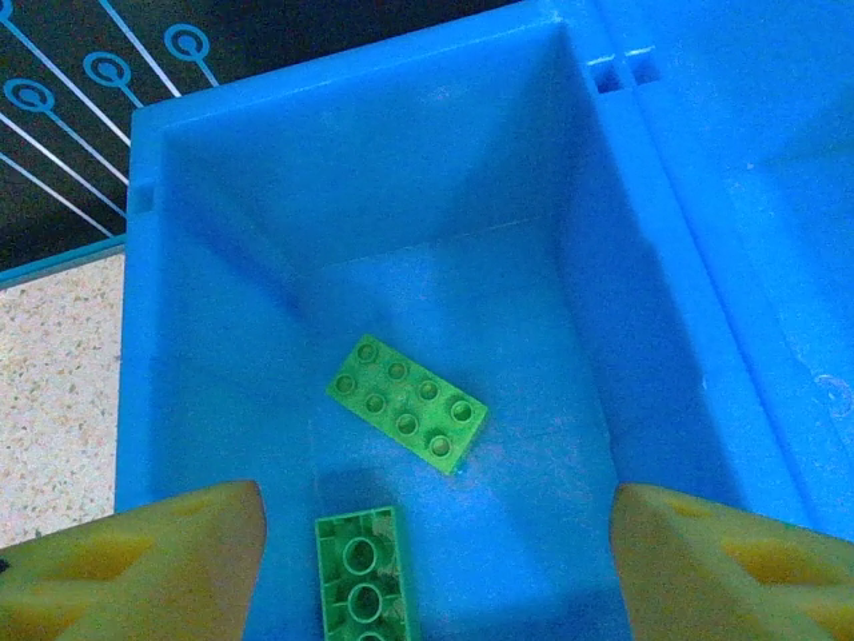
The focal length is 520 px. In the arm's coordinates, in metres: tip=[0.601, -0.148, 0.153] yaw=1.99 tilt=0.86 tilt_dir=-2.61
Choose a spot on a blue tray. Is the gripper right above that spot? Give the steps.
Blue tray: at (455, 192)
Where the gripper would land: (477, 522)
Error right in the picture: about -0.003 m
Error up in the picture: about 0.133 m
Picture right, in the arm's axes = (cos(yaw), sin(yaw)) = (cos(1.99), sin(1.99)) = (-0.407, 0.913)
Picture up, in the arm's axes = (-sin(yaw), cos(yaw)) = (-0.913, -0.407)
Move = error right * picture right + error up * picture up = -0.003 * (-0.407, 0.913) + 0.133 * (-0.913, -0.407) = (-0.120, -0.057) m
Target = tip + move = (0.601, -0.148) + (-0.120, -0.057) = (0.481, -0.205) m
Distance to move = sqrt((-0.120)^2 + (-0.057)^2) = 0.133 m
Lined up (within 0.02 m)? 0.133 >= 0.02, so no
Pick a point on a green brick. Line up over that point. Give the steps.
Green brick: at (434, 419)
Where the gripper would land: (477, 522)
Error right in the picture: about -0.016 m
Error up in the picture: about 0.039 m
Picture right, in the arm's axes = (cos(yaw), sin(yaw)) = (cos(1.99), sin(1.99)) = (-0.407, 0.913)
Picture up, in the arm's axes = (-sin(yaw), cos(yaw)) = (-0.913, -0.407)
Move = error right * picture right + error up * picture up = -0.016 * (-0.407, 0.913) + 0.039 * (-0.913, -0.407) = (-0.029, -0.030) m
Target = tip + move = (0.601, -0.148) + (-0.029, -0.030) = (0.572, -0.178) m
Distance to move = sqrt((-0.029)^2 + (-0.030)^2) = 0.042 m
Lined up before the move (within 0.02 m)? 0.042 >= 0.02, so no
